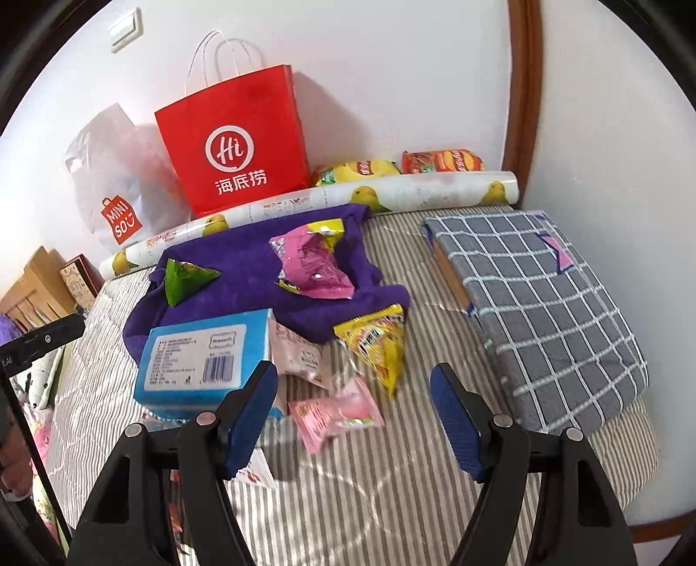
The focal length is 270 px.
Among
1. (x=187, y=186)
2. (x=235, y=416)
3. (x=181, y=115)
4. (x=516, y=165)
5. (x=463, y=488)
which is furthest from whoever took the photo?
(x=516, y=165)

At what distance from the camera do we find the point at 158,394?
18.5 centimetres

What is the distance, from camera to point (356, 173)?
451 mm

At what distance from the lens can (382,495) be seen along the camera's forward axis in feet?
0.561

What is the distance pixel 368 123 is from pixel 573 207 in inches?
17.45

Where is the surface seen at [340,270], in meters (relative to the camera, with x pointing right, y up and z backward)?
(-0.016, 0.032, -0.329)

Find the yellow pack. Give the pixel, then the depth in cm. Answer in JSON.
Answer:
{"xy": [379, 344], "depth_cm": 20.8}

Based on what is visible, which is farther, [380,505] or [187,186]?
[187,186]

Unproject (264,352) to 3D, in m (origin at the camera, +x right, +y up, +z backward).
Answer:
(-0.072, -0.046, -0.208)

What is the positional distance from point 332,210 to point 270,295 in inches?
6.44

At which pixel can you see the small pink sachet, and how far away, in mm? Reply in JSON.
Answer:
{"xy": [335, 412], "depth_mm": 207}

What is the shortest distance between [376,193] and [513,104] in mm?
408

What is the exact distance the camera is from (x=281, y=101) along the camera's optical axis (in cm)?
30.9

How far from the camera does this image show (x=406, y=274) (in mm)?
339

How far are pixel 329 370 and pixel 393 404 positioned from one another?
2.82 inches

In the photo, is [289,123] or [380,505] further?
[289,123]

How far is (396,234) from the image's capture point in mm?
401

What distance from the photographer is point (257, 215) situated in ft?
1.281

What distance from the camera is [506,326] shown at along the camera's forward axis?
22.7 centimetres
